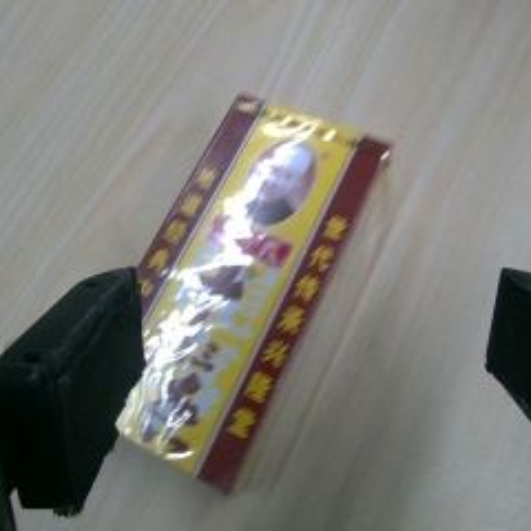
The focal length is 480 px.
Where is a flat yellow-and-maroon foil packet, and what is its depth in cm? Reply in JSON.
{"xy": [253, 288], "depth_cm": 15.0}
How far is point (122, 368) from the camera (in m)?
0.087
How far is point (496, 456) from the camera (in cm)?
14.9
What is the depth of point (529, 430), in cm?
15.0
